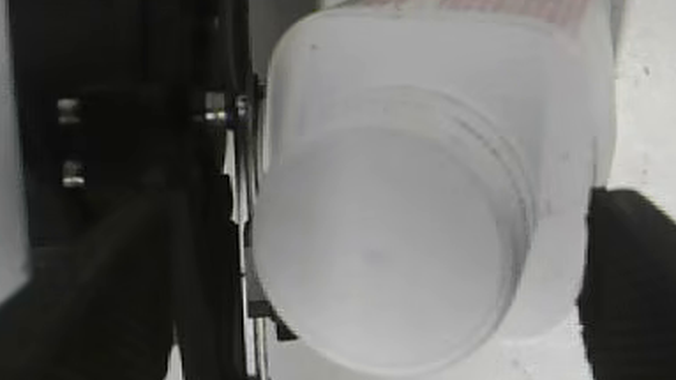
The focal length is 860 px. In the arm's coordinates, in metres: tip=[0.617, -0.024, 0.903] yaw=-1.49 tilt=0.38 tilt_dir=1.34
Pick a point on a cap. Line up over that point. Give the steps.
Cap: pixel (385, 250)
Going straight down, the gripper lands at: (379, 256)
Gap right in the picture ~ 0.003 m
Gap up in the picture ~ 0.006 m
Picture right, in the arm's axes = (cos(yaw), sin(yaw)) = (cos(-1.49), sin(-1.49)) = (0.081, -0.997)
Picture up, in the arm's axes = (-sin(yaw), cos(yaw)) = (0.997, 0.081)
Move = gap right * picture right + gap up * picture up = 0.003 * (0.081, -0.997) + 0.006 * (0.997, 0.081) = (0.006, -0.003) m
Goal = tip + move = (0.617, -0.024) + (0.006, -0.003) = (0.623, -0.027) m
Distance to move = sqrt(0.006**2 + (-0.003)**2) = 0.007 m
Lined up to begin with (within 0.02 m)? 0.007 < 0.02, so yes
